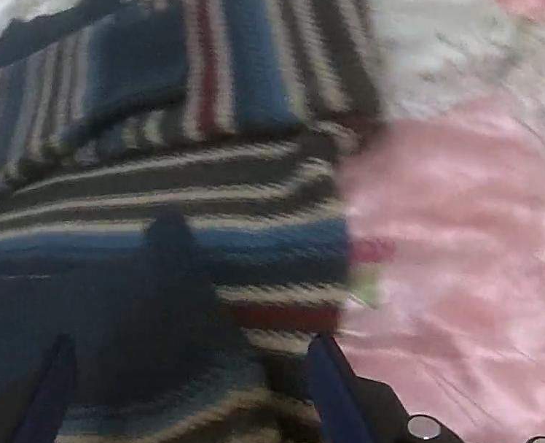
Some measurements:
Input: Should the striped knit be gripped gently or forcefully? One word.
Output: Gently
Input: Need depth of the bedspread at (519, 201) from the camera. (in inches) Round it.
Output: Approximately 7 inches
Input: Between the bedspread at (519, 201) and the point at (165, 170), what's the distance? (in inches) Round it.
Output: Approximately 8 inches
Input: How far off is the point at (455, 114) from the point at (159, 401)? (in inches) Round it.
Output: Approximately 8 inches
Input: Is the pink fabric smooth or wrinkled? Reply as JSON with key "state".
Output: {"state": "wrinkled"}
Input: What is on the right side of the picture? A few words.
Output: pink and white fabric
